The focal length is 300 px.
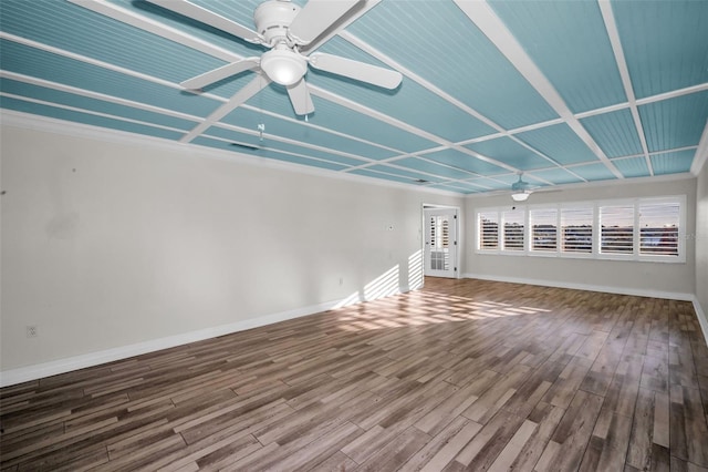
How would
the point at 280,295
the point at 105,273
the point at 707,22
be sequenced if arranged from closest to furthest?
the point at 707,22 → the point at 105,273 → the point at 280,295

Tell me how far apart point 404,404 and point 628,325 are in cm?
433

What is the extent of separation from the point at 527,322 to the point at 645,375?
1735 mm

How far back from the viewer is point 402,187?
23.8ft

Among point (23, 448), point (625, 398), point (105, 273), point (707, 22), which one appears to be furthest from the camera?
point (105, 273)

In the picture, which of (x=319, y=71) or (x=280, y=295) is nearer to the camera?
(x=319, y=71)

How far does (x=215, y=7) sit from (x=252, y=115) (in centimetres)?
144

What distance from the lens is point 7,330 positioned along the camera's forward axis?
298 centimetres

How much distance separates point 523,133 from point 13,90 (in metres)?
4.86

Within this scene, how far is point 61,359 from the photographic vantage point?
128 inches

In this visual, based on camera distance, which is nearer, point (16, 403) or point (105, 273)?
point (16, 403)

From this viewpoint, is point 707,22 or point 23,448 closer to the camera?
point 707,22

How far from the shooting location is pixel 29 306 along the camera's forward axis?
309cm

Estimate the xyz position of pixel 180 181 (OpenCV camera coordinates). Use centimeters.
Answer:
(-229, -72, 402)

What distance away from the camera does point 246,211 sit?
4.62 meters

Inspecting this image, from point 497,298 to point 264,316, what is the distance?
189 inches

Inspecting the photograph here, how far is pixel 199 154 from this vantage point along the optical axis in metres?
4.18

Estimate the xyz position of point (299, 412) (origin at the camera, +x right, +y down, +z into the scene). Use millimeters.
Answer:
(-449, 1448, 2496)

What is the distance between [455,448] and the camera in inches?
81.6

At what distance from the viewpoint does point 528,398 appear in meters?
2.68

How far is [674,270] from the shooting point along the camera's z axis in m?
6.20

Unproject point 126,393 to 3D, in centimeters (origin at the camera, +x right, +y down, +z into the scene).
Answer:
(-211, 146, 282)

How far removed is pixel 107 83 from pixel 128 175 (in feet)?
4.97
